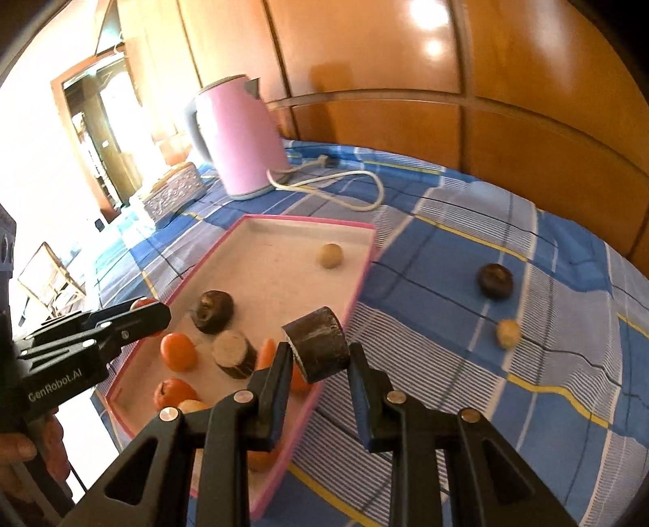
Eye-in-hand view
Could a parallel gripper set to 0.4 inches close around the dark brown cylindrical chunk at (319,349)?
a: No
b: Yes
a: No
Say which is more distant from the camera: the small beige ball at (508,333) or the dark round fruit at (495,281).
a: the dark round fruit
b: the small beige ball
a: the dark round fruit
